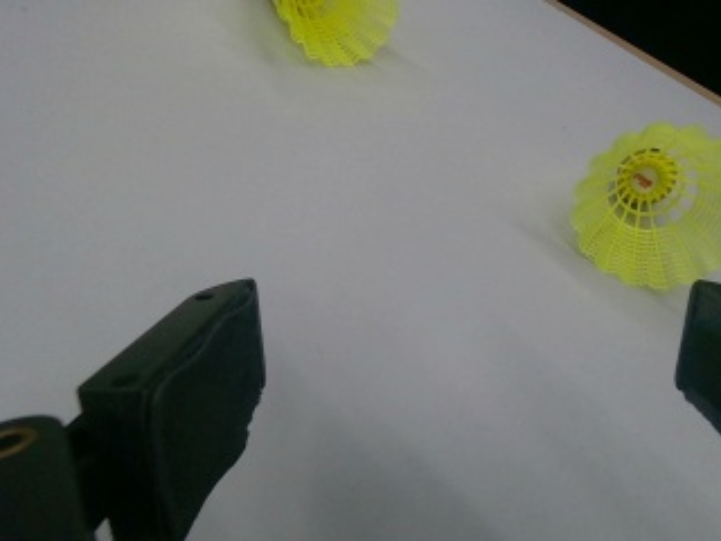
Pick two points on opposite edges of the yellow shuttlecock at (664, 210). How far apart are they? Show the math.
Actual size ~ 6.4 cm
Edges: (664, 125), (664, 287)
Size in the image = 287 - 125 = 162 px
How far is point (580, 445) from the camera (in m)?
0.147
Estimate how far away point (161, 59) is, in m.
0.220
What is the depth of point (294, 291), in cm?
15.7
